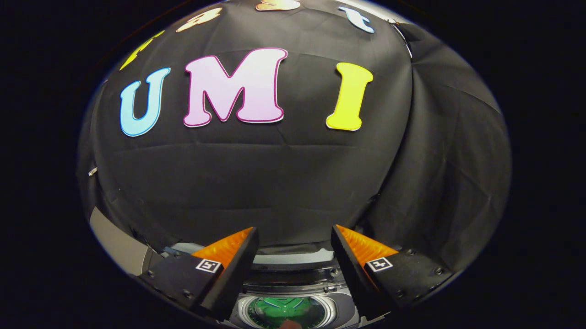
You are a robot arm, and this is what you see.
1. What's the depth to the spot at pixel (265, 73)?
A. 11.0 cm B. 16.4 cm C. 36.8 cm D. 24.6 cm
C
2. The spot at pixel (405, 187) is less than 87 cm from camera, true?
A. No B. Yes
B
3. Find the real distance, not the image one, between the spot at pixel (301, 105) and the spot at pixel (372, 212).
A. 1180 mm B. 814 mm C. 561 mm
B
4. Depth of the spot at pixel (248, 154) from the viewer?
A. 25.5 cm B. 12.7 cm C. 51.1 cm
C
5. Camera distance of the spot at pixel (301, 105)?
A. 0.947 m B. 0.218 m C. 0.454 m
C
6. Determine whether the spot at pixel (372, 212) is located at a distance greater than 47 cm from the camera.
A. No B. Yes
B
